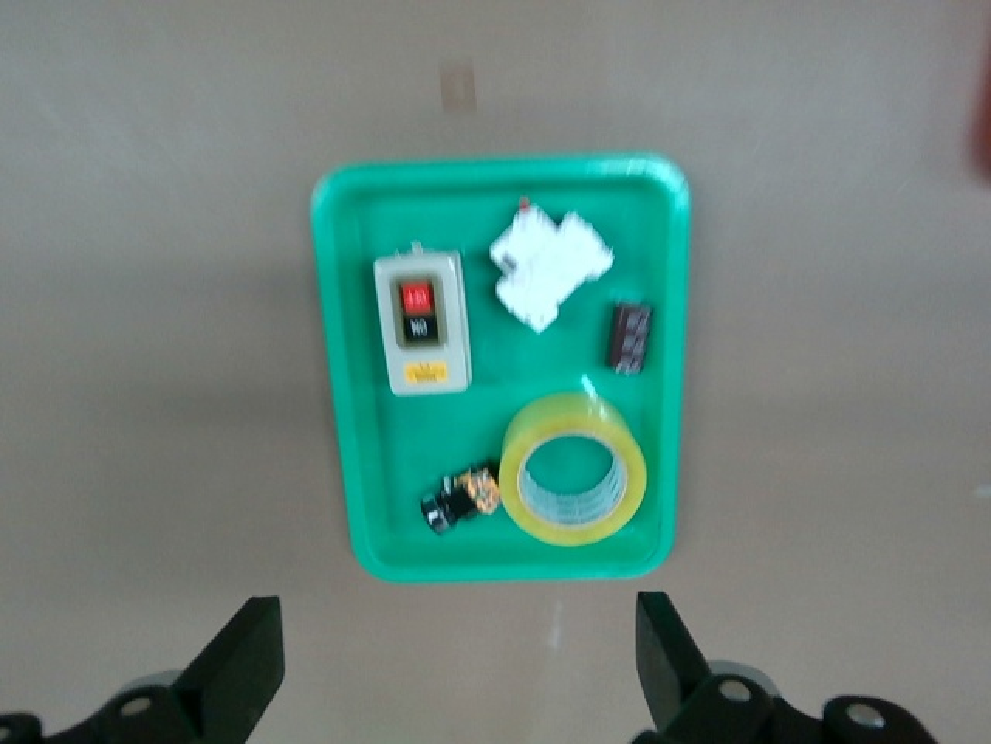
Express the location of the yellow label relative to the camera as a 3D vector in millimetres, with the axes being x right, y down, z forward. [-56, -4, 426]
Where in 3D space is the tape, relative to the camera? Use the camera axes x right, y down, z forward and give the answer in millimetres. [60, 110, 475]
